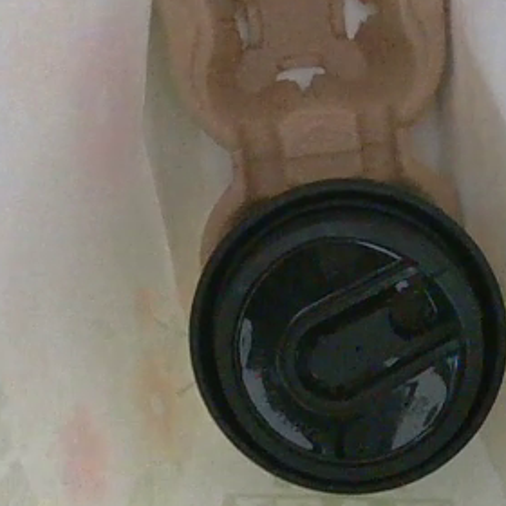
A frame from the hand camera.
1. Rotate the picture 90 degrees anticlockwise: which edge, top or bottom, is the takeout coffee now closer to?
top
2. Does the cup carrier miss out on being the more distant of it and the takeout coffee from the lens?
no
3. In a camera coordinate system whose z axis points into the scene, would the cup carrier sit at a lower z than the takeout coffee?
no
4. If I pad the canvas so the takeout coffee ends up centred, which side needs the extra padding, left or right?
right
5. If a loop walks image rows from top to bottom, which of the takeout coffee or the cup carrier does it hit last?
the takeout coffee
